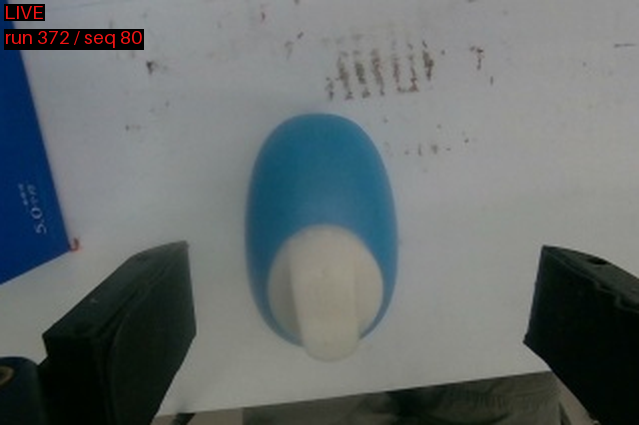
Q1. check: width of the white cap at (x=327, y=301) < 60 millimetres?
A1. Yep

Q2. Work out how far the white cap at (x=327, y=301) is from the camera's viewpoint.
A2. Roughly 115 millimetres

